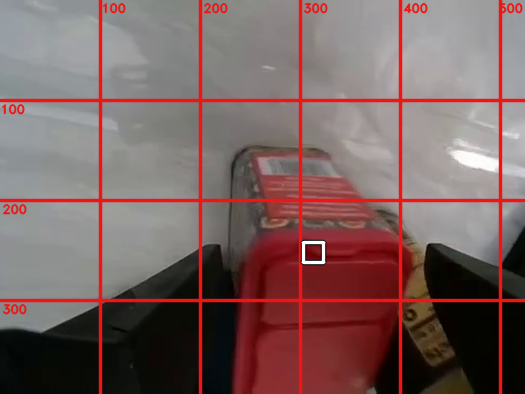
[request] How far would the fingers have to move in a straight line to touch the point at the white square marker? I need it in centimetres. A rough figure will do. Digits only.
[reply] 2
